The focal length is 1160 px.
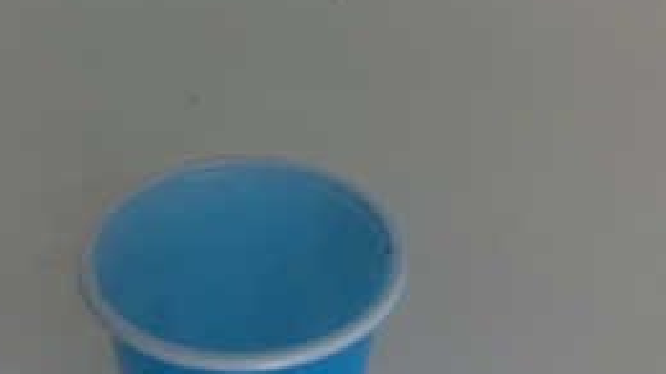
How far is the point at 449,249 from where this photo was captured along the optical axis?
1.264 feet

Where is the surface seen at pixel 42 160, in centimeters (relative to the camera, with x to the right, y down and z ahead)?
(-10.4, -0.9, 41.1)

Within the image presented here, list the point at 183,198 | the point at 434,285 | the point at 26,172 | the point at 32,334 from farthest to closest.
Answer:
1. the point at 26,172
2. the point at 434,285
3. the point at 32,334
4. the point at 183,198

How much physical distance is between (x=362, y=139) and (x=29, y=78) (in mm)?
135

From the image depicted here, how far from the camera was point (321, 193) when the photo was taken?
279 millimetres

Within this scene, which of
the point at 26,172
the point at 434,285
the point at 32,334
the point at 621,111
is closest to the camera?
the point at 32,334

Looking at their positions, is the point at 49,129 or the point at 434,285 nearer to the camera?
the point at 434,285

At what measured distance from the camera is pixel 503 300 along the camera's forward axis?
367mm

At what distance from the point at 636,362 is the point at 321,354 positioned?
5.67 inches

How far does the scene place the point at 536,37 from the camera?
1.664ft

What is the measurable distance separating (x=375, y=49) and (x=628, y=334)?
181 millimetres

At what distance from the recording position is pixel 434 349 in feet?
1.14

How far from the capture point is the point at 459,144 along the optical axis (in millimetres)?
436

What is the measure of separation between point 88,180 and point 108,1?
136mm

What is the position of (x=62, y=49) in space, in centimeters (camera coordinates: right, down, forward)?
(-11.2, -5.7, 47.5)

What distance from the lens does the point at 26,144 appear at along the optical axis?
417mm

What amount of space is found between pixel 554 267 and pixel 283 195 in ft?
0.43

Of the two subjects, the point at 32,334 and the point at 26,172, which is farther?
the point at 26,172

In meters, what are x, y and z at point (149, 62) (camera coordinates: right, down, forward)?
(-0.075, -0.051, 0.469)

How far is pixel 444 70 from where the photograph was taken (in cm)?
48.1

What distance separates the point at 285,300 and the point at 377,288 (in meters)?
0.04

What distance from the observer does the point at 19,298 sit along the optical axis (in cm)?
35.5
